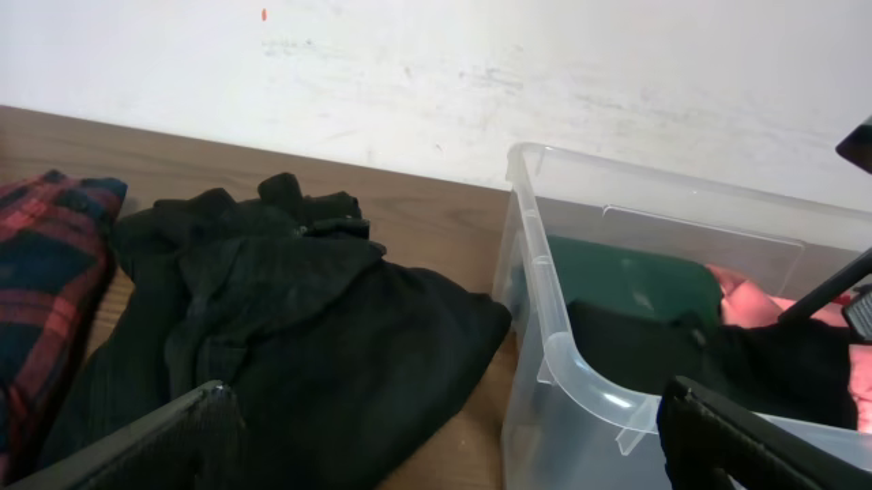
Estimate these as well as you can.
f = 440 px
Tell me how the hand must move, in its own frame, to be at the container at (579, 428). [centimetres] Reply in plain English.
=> In the end effector's own frame, reaching the container at (579, 428) takes a move of 5.7 cm to the right, 7.1 cm down and 5.6 cm forward.
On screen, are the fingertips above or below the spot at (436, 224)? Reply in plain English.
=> In the photo, the fingertips are below the spot at (436, 224).
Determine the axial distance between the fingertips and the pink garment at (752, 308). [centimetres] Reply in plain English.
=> Still 20.5 cm.
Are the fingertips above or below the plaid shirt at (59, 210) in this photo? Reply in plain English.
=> In the photo, the fingertips are below the plaid shirt at (59, 210).
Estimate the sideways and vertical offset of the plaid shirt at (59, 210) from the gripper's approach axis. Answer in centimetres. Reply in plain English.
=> Shift 27.8 cm to the left and 4.5 cm down.
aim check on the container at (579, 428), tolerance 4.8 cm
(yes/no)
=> No.
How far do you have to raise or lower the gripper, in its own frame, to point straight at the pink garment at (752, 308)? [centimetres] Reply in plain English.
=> Shift 11.5 cm down.
